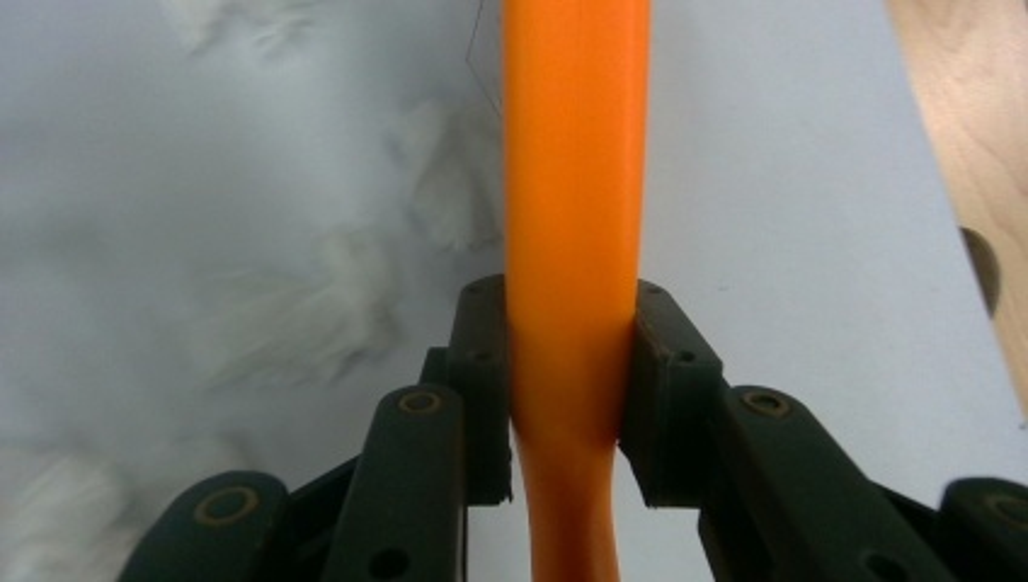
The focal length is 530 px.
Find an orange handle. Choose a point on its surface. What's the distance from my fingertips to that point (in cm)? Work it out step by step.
Where the fingertips would meet: at (554, 321), depth ≈ 11.2 cm
Orange handle: at (575, 42), depth ≈ 7.4 cm
Ahead = object depth - fingertip depth = 7.4 - 11.2 = -3.8 cm
Right of the fingertips ≈ 0.0 cm
Down from the fingertips ≈ -4.2 cm
Straight-line distance = √(ahead² + right² + down²) = √((-3.8)² + 0.0² + (-4.2)²) = 5.7 cm
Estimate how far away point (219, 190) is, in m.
0.130
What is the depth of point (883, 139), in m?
0.182
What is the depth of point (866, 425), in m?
0.186
